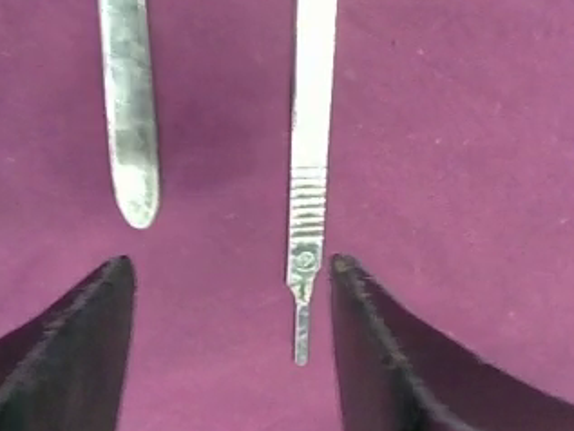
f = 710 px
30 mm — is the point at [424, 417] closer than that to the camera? No.
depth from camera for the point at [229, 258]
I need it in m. Approximately 0.194 m.
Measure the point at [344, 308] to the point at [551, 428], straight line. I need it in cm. Approximately 6.2 cm.
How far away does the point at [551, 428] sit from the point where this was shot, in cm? Approximately 6.7 cm.
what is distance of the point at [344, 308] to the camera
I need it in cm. Approximately 12.7 cm.
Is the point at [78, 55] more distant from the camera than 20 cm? No.
